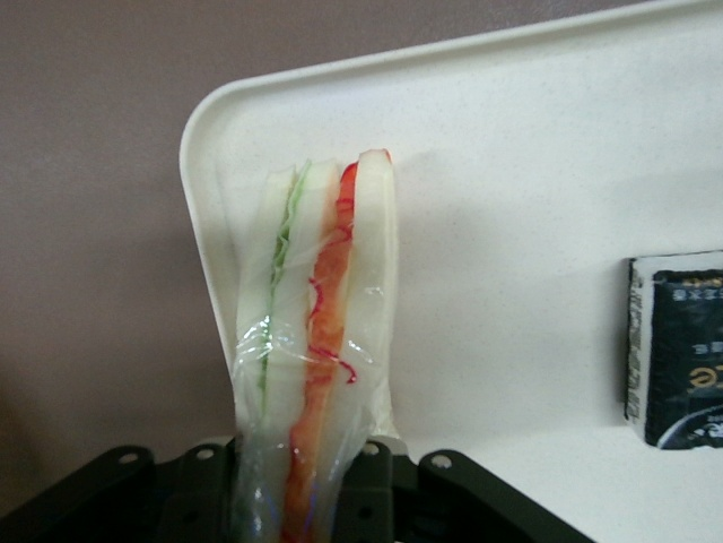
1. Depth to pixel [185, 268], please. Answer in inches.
8.4 in
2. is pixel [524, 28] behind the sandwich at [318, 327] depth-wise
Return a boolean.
true
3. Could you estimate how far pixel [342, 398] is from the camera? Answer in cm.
13.0 cm
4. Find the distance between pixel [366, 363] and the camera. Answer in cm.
13.7 cm
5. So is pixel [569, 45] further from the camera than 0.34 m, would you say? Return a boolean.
false
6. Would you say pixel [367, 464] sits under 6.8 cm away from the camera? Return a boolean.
false
